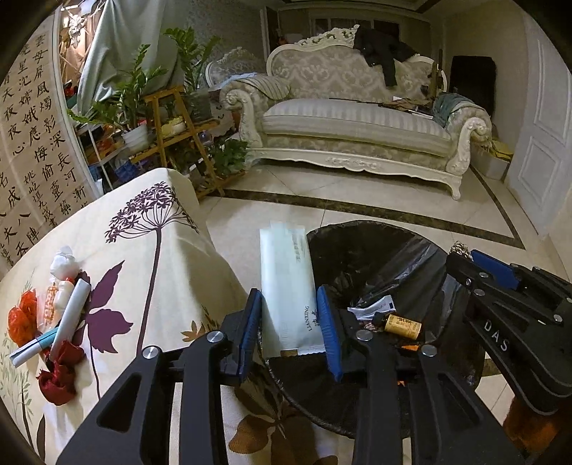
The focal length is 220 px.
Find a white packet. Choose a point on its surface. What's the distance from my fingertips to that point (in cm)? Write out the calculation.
Where the fingertips would meet: at (288, 297), depth ≈ 13.1 cm
White packet: at (290, 328), depth ≈ 11.1 cm
Ahead = object depth - fingertip depth = 11.1 - 13.1 = -2.0 cm
Right of the fingertips ≈ 0.1 cm
Down from the fingertips ≈ 1.2 cm
Total distance = √(ahead² + right² + down²) = √((-2.0)² + 0.1² + 1.2²) = 2.3 cm
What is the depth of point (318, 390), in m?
0.179
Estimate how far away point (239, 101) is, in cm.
124.3
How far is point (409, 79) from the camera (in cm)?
123.7
